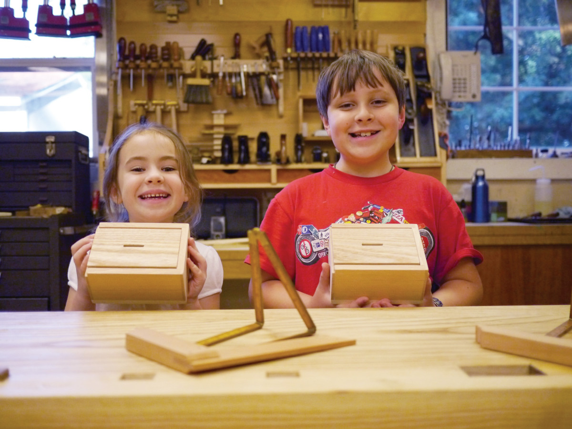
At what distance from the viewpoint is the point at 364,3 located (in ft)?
11.5

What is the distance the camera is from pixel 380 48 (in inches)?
137

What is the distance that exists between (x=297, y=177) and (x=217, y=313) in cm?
234

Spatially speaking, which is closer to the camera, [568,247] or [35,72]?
[568,247]

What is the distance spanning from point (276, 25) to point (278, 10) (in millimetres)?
106

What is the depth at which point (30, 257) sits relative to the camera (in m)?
2.67

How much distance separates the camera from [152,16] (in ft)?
11.4

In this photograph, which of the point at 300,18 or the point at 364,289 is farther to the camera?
the point at 300,18

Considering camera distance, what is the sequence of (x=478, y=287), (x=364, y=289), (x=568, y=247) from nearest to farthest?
1. (x=364, y=289)
2. (x=478, y=287)
3. (x=568, y=247)

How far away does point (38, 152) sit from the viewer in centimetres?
285

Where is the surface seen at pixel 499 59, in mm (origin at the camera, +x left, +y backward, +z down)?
(-1670, -3729, -1215)

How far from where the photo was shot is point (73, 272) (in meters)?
1.23

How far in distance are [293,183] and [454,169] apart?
2.44 metres

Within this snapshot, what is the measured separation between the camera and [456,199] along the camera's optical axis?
3.47 metres

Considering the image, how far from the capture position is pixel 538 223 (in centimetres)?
291

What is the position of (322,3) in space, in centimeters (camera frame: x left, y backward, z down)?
(-27, -347, -154)

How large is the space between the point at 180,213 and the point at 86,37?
2.83 m

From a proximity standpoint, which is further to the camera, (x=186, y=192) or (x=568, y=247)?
(x=568, y=247)

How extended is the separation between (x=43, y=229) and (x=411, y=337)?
2.54 m

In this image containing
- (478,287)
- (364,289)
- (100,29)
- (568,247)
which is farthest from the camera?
(100,29)

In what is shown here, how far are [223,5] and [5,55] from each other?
5.76 feet

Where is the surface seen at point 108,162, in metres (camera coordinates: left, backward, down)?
(0.54, -1.44, -0.16)

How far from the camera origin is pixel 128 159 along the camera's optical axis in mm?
1290
